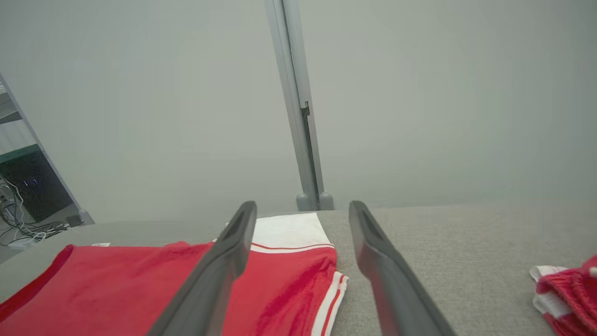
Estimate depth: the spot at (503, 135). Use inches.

20.5 in

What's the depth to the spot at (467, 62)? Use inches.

18.9 in

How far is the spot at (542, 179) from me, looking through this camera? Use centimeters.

53.9 cm

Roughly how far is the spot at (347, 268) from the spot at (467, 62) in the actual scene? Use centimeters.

53.1 cm

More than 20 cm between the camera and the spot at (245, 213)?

No

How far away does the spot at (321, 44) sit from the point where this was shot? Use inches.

21.1 in

